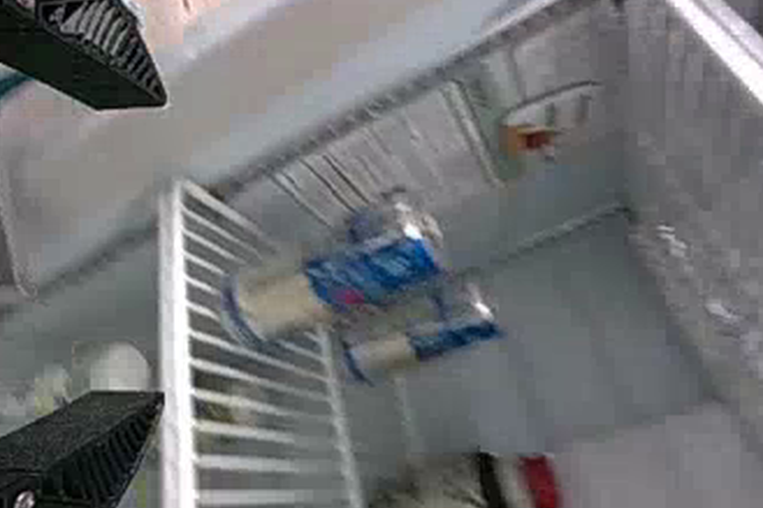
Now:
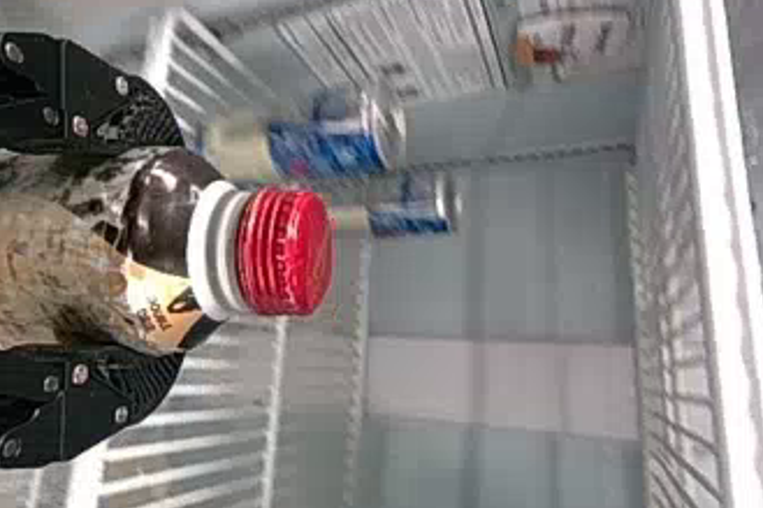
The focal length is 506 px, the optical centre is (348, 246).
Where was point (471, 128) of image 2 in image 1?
[475, 231]
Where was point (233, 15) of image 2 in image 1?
[230, 175]
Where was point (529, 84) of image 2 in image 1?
[522, 173]
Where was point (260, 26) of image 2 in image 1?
[260, 180]
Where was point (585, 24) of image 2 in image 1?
[564, 100]
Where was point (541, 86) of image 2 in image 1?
[534, 172]
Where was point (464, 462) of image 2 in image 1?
out of view
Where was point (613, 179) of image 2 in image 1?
[621, 244]
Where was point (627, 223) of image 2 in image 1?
[655, 280]
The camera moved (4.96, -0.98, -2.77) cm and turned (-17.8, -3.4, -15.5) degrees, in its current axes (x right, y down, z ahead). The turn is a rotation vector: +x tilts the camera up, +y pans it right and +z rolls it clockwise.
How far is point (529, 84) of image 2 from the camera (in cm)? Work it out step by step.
Match in image 1: (522, 173)
Lens distortion: small
With the camera's turn undone = (522, 173) rotated by (17.8, 3.4, 15.5) degrees = (610, 59)
Shift in x = 610 - 529 = 81 px
Pixels from centre = 610 - 348 = 262 px
Depth = (focal length * move right - pixels from centre * move ahead) / shift = (506 * 4.96 - 262 * (-2.77)) / 81 = (2509.76 - (-725.74)) / 81 = 3235.5 / 81 = 39.9 cm
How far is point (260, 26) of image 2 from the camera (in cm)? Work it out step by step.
Match in image 1: (260, 180)
Lens distortion: small
With the camera's turn undone = (260, 180) rotated by (17.8, 3.4, 15.5) degrees = (329, -9)
Shift in x = 329 - 260 = 69 px
Pixels from centre = 329 - 348 = -19 px
Depth = (focal length * move right - pixels from centre * move ahead) / shift = (506 * 4.96 - (-19) * (-2.77)) / 69 = (2509.76 - 52.63) / 69 = 2457.13 / 69 = 35.6 cm
